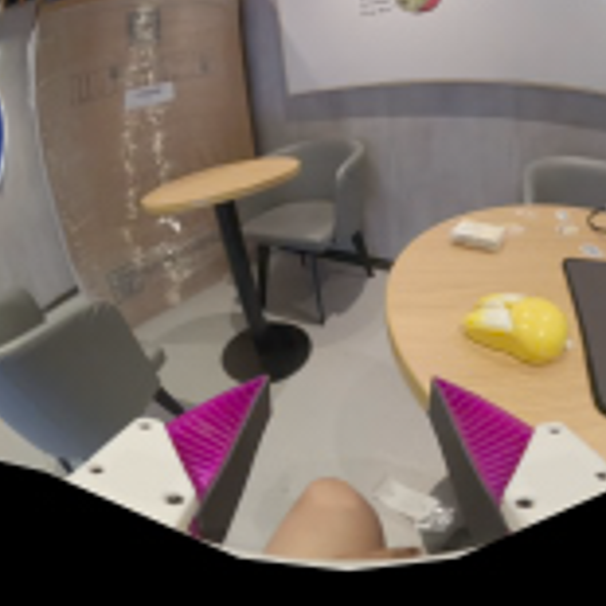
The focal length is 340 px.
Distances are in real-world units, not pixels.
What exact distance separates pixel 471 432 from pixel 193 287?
2040 mm

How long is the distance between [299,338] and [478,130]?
1217mm

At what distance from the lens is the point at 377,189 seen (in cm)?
168.0

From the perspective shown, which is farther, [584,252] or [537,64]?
[537,64]

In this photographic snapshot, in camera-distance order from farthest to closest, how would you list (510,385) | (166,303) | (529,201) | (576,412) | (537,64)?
(166,303) → (537,64) → (529,201) → (510,385) → (576,412)

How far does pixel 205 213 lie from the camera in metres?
1.90

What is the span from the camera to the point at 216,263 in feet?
6.86

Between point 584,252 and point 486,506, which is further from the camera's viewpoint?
point 584,252

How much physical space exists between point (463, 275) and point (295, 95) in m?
1.72

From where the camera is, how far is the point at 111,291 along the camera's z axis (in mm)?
1625

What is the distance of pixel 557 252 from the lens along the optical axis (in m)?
0.35

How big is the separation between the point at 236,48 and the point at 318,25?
0.56m

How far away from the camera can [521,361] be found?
0.23 meters

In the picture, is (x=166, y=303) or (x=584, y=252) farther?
(x=166, y=303)

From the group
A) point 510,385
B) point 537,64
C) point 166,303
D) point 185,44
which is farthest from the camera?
point 166,303

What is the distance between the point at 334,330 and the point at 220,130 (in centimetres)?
127.7

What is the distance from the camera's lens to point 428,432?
3.461 feet

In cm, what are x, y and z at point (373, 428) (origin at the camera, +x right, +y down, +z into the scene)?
(23.2, 44.2, 112.4)

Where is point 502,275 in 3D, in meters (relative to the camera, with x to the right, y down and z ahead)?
(0.223, -0.026, 0.339)

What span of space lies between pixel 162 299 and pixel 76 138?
1020 mm

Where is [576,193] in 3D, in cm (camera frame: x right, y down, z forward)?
(93.2, -35.2, 85.0)

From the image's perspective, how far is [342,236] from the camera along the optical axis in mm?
1473

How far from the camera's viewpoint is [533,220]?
0.44 m
